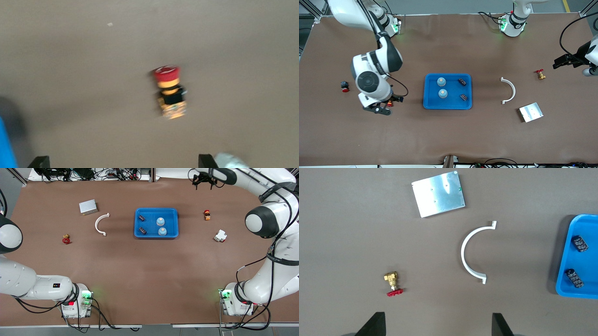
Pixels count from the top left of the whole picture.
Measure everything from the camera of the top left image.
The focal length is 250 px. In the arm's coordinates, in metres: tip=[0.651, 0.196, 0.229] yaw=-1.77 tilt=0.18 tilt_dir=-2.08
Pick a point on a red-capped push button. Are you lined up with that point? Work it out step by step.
Red-capped push button: pixel (169, 90)
Going straight down, the gripper lands at: (107, 82)
Offset right in the picture ~ 0.092 m
Offset up in the picture ~ -0.013 m
Picture right, in the arm's axes = (cos(yaw), sin(yaw)) = (cos(-1.77), sin(-1.77)) = (-0.198, -0.980)
Picture up, in the arm's axes = (-sin(yaw), cos(yaw)) = (0.980, -0.198)
Move = offset right * picture right + offset up * picture up = 0.092 * (-0.198, -0.980) + (-0.013) * (0.980, -0.198) = (-0.031, -0.088) m
Goal = tip + move = (0.651, 0.196) + (-0.031, -0.088) = (0.620, 0.108) m
Distance to move = sqrt((-0.031)**2 + (-0.088)**2) = 0.093 m
Lined up (within 0.02 m)? 0.093 >= 0.02, so no
